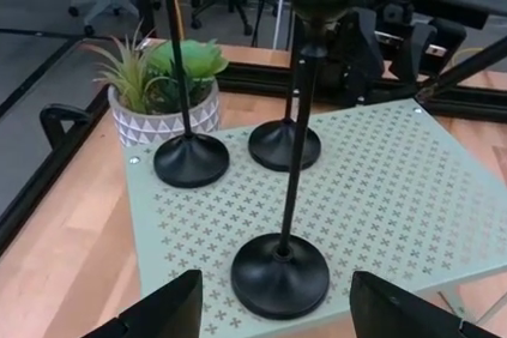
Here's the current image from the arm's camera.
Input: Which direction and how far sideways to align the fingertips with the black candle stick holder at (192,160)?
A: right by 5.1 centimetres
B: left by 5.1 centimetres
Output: B
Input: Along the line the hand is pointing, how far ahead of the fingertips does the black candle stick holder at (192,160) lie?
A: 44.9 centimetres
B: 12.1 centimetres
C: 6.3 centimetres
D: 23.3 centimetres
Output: D
